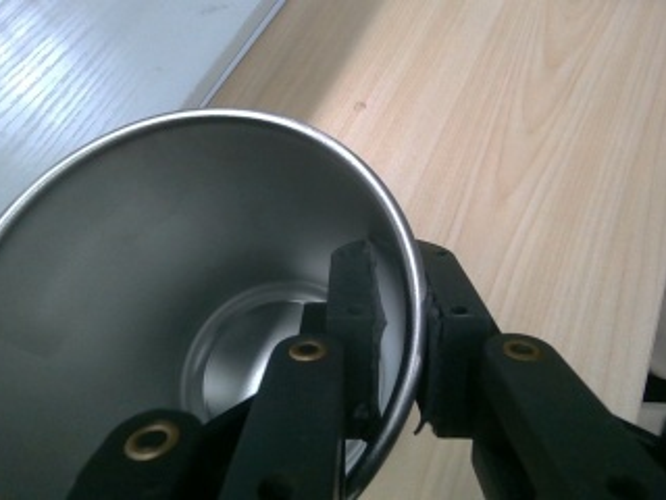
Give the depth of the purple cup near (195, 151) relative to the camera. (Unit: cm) not in the image
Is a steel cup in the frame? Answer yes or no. yes
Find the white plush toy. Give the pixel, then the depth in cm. not visible
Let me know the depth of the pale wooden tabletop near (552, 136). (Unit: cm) 21.0 cm
